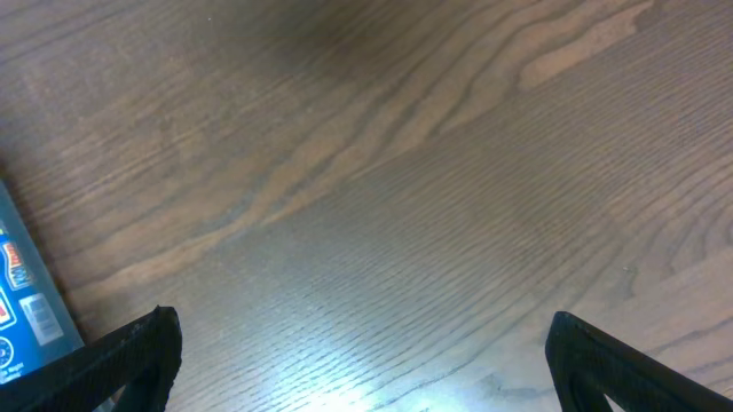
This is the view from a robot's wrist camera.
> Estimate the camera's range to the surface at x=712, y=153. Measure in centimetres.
28.5
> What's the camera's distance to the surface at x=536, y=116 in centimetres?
28.2
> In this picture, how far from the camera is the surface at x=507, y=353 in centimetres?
28.4
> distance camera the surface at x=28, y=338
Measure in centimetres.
24.7
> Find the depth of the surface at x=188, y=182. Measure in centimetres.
27.7
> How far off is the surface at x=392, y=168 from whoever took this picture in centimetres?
28.0
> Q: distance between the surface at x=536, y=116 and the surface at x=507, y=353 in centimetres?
18.3
